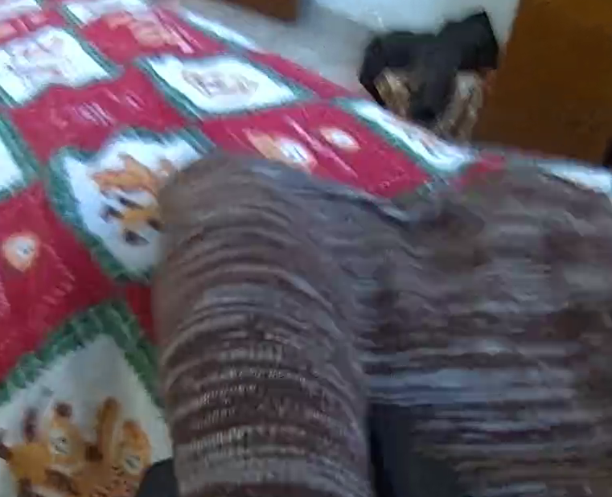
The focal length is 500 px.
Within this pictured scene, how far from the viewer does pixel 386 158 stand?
0.268m

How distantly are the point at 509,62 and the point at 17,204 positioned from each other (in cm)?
110.2

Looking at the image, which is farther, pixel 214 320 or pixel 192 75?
pixel 192 75

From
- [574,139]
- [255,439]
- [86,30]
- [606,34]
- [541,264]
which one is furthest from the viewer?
[574,139]

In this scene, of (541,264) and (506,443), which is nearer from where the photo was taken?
(506,443)

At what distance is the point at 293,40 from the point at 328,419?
6.913 ft

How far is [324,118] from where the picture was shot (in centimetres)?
29.1

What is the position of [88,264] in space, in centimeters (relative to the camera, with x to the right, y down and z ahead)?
(-8.4, 0.5, 17.7)

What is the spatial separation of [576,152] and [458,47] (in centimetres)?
53.3

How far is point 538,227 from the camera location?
0.150 metres

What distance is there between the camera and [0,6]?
45.2 centimetres

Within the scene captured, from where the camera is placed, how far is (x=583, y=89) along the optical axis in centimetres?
91.7

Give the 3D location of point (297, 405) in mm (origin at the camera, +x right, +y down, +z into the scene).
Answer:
(-2, 28, 86)

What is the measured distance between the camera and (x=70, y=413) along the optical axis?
0.134m

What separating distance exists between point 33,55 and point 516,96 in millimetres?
1032

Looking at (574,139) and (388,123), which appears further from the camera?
(574,139)

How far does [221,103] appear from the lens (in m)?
0.288

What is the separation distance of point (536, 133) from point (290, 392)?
1153mm

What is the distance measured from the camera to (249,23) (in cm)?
213.1

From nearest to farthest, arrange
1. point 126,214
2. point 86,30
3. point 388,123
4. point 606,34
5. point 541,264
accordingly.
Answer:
point 541,264, point 126,214, point 388,123, point 86,30, point 606,34

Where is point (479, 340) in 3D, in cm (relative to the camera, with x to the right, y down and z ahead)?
(4.6, 2.4, 12.4)

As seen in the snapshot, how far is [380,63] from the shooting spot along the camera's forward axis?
1.469 meters

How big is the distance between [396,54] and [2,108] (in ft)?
4.516
